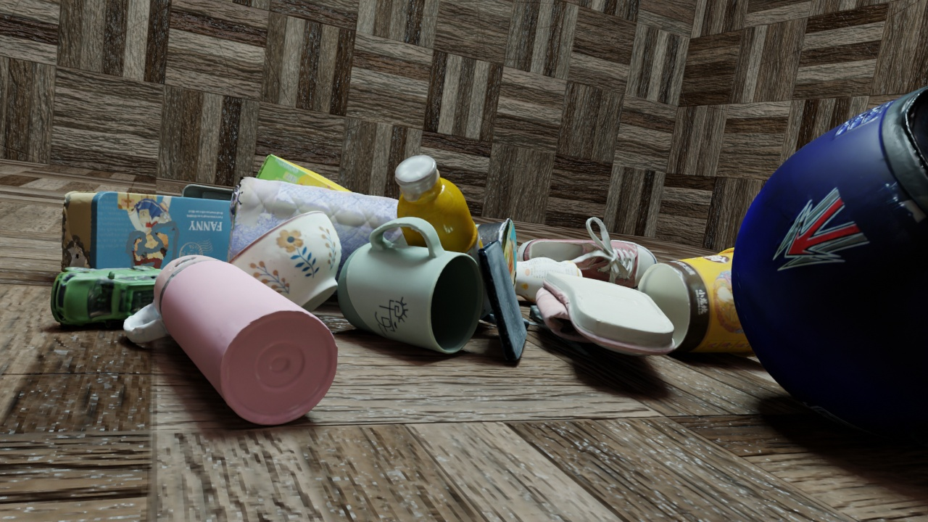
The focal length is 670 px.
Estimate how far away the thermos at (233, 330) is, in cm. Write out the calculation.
Opposite edges: (171, 261), (315, 405)
Actual size across the view ≈ 13.1 cm
Size in pixels = √((315 - 171)² + (405 - 261)²) = 204 px
Distance from the camera = focal length · actual size / size in pixels = 670 · 13.1 / 204 = 43.0 cm
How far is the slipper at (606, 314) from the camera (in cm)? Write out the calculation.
Opposite edges: (536, 296), (673, 333)
Actual size across the view ≈ 13.8 cm
Size in pixels = √((673 - 536)² + (333 - 296)²) = 142 px
Distance from the camera = focal length · actual size / size in pixels = 670 · 13.8 / 142 = 65.1 cm
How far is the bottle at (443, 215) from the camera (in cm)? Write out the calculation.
Opposite edges: (416, 155), (456, 252)
Actual size across the view ≈ 10.0 cm
Size in pixels = √((456 - 416)² + (252 - 155)²) = 105 px
Distance from the camera = focal length · actual size / size in pixels = 670 · 10.0 / 105 = 63.8 cm
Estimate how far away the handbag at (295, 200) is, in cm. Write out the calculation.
Opposite edges: (231, 205), (397, 217)
Actual size across the view ≈ 17.2 cm
Size in pixels = √((397 - 231)² + (217 - 205)²) = 166 px
Distance from the camera = focal length · actual size / size in pixels = 670 · 17.2 / 166 = 69.4 cm
